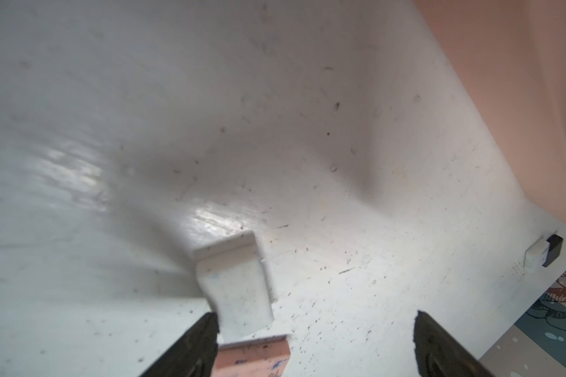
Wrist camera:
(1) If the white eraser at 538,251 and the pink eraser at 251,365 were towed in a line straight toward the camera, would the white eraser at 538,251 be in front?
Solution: No.
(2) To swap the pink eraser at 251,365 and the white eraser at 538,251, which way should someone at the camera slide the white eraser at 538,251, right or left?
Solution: Left.
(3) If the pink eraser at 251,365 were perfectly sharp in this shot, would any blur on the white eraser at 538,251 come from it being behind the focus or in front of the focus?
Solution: Behind the focus.
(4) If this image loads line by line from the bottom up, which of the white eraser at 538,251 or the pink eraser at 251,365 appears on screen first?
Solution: The pink eraser.
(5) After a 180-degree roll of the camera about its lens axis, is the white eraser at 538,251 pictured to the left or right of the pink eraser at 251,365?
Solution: Left.
